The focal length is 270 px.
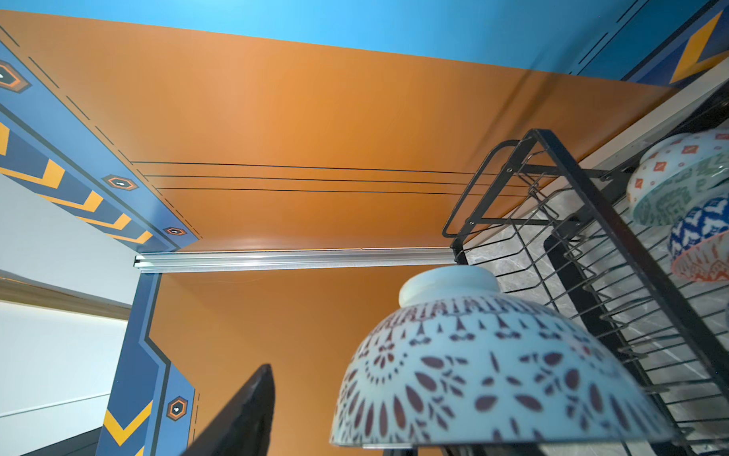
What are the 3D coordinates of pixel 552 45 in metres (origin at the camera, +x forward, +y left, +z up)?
(0.294, -0.206, 0.188)

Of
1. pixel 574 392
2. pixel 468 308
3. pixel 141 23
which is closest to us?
pixel 574 392

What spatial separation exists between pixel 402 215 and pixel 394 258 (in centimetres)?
24.8

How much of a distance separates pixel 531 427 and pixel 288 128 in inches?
15.09

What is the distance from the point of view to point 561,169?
23.3 centimetres

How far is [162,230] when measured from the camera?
0.615m

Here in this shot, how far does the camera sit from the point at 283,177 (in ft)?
1.550

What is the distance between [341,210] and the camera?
23.63 inches

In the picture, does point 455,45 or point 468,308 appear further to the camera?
point 455,45

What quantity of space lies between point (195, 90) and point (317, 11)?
0.168m

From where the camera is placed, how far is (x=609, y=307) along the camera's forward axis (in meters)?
0.426

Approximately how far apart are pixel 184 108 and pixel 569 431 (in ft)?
1.382

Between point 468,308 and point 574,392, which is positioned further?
point 468,308

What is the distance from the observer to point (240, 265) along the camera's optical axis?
0.774 m

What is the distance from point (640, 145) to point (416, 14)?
38.8 centimetres

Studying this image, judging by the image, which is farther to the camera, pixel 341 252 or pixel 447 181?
pixel 341 252

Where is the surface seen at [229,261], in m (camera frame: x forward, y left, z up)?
(0.765, 0.388, -0.089)

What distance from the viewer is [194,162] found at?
416mm

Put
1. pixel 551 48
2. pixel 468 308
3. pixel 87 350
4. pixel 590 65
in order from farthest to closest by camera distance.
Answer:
pixel 87 350, pixel 590 65, pixel 551 48, pixel 468 308

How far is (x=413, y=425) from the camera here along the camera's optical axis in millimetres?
70

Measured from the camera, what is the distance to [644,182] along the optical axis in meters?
0.283

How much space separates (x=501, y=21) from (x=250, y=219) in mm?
545

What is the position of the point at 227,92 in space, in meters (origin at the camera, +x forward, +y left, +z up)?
(0.313, 0.162, 0.150)
